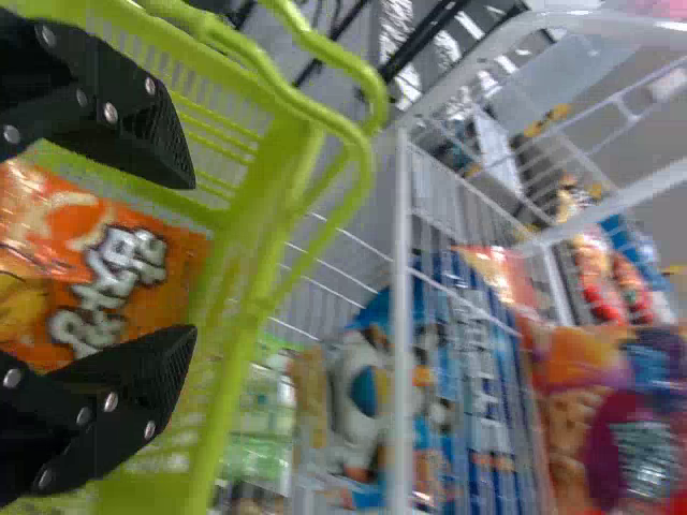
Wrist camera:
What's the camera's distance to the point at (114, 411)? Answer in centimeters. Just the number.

12.3

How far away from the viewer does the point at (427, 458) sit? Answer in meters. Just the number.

0.384

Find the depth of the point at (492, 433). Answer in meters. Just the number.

0.373

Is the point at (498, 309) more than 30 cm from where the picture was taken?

yep

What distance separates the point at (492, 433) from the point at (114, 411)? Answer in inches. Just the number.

13.3

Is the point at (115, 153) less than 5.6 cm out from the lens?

nope

